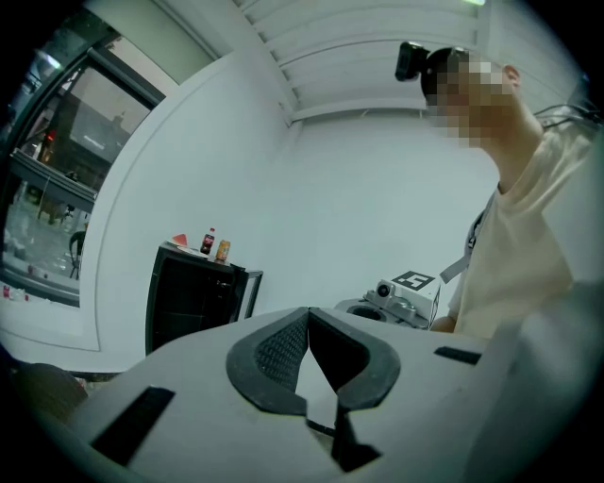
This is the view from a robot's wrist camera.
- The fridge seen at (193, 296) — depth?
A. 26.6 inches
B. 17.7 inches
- A
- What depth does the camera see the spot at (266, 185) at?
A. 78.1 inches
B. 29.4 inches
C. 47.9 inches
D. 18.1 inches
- C
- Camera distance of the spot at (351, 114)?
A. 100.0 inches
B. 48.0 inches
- B
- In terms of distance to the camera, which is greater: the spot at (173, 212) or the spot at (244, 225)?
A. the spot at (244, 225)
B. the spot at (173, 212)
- A
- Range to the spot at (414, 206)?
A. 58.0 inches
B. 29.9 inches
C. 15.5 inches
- B
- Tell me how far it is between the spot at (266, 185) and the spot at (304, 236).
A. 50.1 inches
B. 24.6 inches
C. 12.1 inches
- B
